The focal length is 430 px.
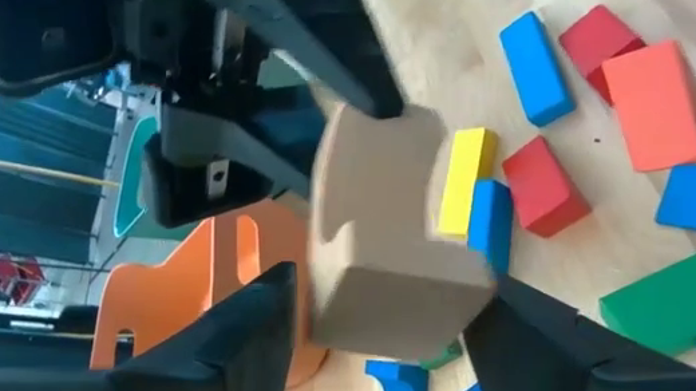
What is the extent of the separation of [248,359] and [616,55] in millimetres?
238

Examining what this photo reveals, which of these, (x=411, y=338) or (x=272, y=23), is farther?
(x=272, y=23)

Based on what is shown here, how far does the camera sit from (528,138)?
272mm

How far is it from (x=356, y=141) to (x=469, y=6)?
28.4 centimetres

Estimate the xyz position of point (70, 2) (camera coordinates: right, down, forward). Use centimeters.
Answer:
(-9.1, -6.3, 14.1)

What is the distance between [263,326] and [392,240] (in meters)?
0.03

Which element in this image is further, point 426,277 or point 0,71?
point 0,71

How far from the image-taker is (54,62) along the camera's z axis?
143 mm

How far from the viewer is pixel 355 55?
0.381ft

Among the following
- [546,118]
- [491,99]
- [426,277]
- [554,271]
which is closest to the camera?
[426,277]

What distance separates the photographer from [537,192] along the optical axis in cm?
23.7

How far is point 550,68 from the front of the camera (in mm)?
258

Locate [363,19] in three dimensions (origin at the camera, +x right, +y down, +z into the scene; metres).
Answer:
(0.004, -0.050, 0.125)

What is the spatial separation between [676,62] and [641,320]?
11.2 cm

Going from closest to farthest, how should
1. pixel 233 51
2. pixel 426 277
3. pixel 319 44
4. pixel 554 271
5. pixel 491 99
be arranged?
pixel 426 277 < pixel 319 44 < pixel 233 51 < pixel 554 271 < pixel 491 99

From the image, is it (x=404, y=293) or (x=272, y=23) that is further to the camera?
(x=272, y=23)

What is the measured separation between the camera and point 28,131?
3403mm

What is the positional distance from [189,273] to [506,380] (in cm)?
47.2

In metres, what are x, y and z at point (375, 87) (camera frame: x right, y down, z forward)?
(0.007, -0.028, 0.113)

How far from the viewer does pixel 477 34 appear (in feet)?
1.08

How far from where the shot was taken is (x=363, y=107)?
0.11m

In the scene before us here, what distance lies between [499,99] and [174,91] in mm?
216

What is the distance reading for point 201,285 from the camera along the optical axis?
514 mm
